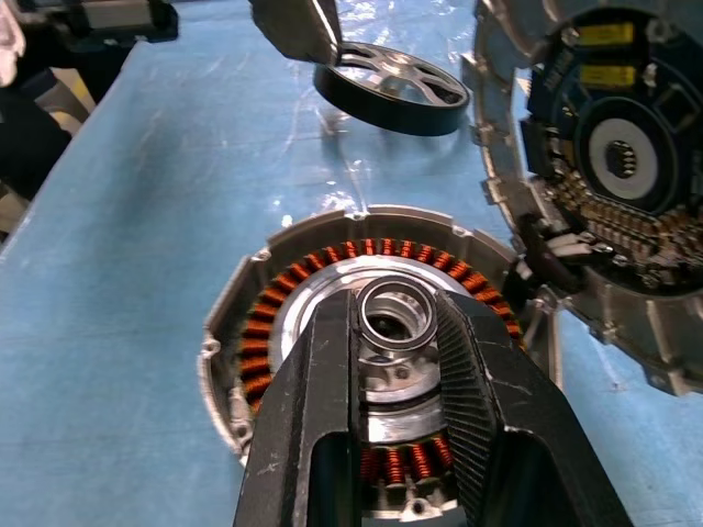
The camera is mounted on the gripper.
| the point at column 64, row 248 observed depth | 0.179 meters |
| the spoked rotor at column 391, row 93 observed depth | 0.214 meters |
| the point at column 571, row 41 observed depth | 0.078 meters |
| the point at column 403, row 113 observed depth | 0.204 meters |
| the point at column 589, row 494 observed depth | 0.053 meters |
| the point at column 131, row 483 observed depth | 0.117 meters |
